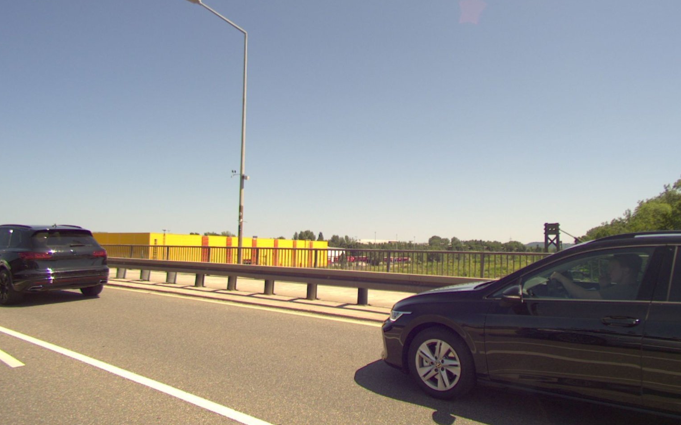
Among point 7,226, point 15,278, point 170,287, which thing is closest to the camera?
point 15,278

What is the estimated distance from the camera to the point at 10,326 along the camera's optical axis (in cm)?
726

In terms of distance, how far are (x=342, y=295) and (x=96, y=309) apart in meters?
5.03

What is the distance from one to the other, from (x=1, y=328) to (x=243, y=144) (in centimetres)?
975

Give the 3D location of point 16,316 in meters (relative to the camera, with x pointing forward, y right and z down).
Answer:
(8.17, -5.90, 1.85)

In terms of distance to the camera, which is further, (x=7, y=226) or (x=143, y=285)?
(x=143, y=285)

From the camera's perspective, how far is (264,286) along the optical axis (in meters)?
12.1

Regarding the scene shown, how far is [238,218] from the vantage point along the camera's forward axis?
1533 centimetres

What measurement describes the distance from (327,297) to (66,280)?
5.30 m

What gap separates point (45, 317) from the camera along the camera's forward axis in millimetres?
8127

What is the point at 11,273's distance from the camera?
9014mm

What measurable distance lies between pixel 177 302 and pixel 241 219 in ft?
19.8

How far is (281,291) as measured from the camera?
11.1 meters

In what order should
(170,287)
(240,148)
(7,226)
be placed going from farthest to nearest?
(240,148) > (170,287) > (7,226)

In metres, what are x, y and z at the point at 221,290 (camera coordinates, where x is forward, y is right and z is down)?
(11.33, -3.03, 1.92)

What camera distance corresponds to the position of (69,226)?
1023cm

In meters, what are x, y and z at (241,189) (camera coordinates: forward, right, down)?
(15.53, -3.43, -0.75)

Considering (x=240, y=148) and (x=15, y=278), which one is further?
(x=240, y=148)

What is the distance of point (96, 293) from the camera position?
1058 cm

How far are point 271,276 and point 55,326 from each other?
3.99 m

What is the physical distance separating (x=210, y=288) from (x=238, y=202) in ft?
14.2

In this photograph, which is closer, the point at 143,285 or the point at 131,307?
the point at 131,307

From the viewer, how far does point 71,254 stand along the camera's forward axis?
9.23m
